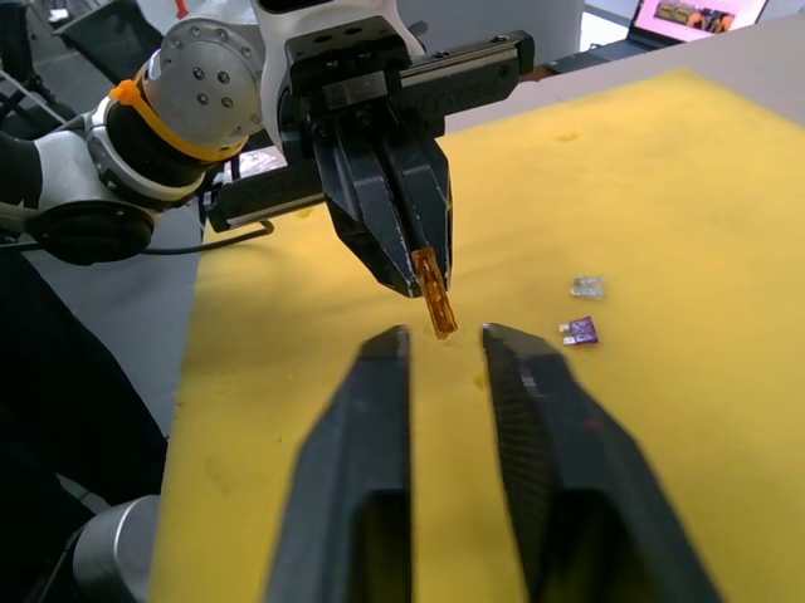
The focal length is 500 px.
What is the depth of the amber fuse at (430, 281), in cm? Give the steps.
Actual span ~ 2.1 cm
Edge pixels: (420, 249), (448, 336)
Apparent span = sqrt((448 - 420)**2 + (336 - 249)**2) = 91 px
Distance from the camera = focal length * actual span / apparent span = 500 * 2.1 / 91 = 11.5 cm
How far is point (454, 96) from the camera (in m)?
0.156
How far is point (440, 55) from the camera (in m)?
0.147
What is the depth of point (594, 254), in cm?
32.9
